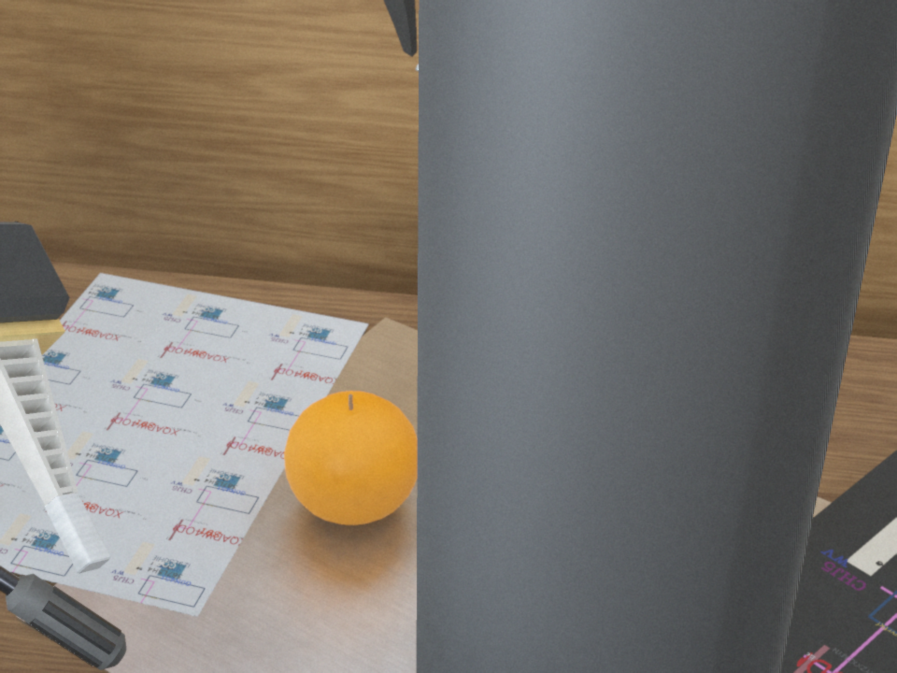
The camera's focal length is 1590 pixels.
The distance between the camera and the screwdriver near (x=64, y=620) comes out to 47.7 centimeters.
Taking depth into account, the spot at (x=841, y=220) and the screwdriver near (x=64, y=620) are 30.2 centimeters apart.
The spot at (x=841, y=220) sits 25.6 centimeters from the camera.
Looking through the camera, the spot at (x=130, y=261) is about 139.0 centimeters away.
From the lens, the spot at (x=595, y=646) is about 30.0 centimeters away.
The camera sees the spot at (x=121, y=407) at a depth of 105.4 centimeters.
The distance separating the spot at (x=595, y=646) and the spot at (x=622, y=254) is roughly 8.9 centimeters.
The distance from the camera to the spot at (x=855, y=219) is 25.9 centimeters.
